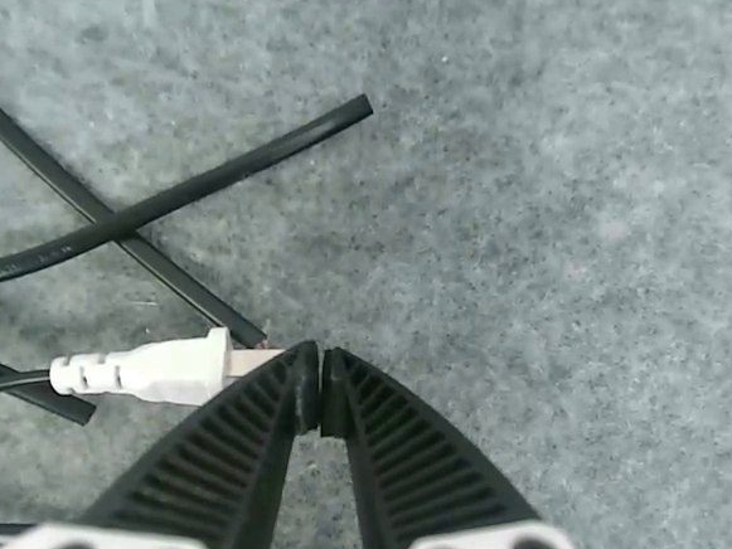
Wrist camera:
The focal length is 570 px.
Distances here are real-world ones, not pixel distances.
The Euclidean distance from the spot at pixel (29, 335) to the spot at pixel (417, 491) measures 4 in.
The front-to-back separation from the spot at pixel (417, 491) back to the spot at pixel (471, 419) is 2 in.
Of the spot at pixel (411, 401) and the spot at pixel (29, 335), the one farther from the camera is the spot at pixel (29, 335).
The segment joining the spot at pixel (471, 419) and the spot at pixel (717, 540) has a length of 3 in.
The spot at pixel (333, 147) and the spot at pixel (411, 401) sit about 3 in from each other.
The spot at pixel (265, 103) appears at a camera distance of 6 in.
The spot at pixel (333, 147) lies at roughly 6 in from the camera.
